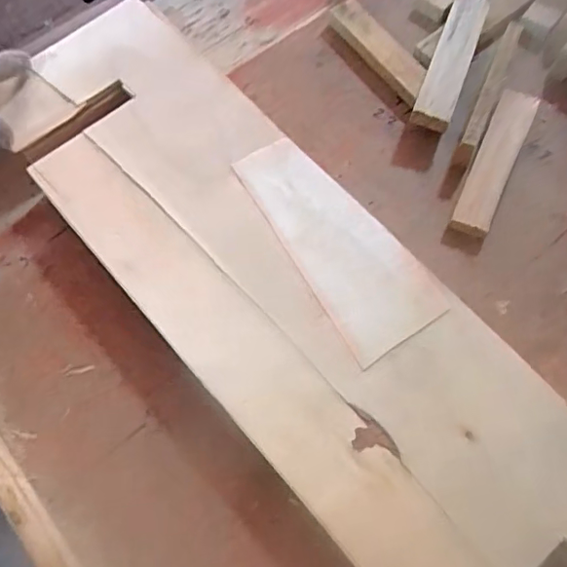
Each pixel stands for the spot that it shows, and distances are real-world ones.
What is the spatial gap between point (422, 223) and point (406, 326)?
0.12 m

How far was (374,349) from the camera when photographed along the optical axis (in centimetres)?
43.3

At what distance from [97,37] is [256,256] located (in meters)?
0.30

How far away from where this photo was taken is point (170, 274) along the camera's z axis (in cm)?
46.5

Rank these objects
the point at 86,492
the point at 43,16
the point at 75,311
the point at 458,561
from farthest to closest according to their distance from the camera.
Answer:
the point at 43,16
the point at 75,311
the point at 86,492
the point at 458,561

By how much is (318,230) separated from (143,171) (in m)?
0.17

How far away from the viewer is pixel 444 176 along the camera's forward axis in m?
0.53

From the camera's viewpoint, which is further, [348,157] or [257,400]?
[348,157]

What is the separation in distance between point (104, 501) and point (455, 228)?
0.38 metres

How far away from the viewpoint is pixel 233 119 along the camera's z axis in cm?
52.3

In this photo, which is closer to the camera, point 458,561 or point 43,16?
point 458,561

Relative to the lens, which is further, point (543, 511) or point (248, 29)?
point (248, 29)

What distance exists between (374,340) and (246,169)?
0.19m

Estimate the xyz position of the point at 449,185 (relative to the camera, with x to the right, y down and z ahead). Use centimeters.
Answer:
(15.9, -9.3, 52.8)

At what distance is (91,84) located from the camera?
55.4 cm

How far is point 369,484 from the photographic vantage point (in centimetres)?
39.5

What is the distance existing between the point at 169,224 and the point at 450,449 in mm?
298

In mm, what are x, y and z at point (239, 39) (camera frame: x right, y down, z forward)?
(-48, -264, 612)

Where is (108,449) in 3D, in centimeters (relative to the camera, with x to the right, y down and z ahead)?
(-14.6, 13.9, 45.7)

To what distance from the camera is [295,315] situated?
1.464ft

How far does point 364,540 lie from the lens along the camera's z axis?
1.260 feet

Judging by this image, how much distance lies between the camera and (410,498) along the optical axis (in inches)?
15.38

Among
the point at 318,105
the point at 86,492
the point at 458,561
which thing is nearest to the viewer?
the point at 458,561
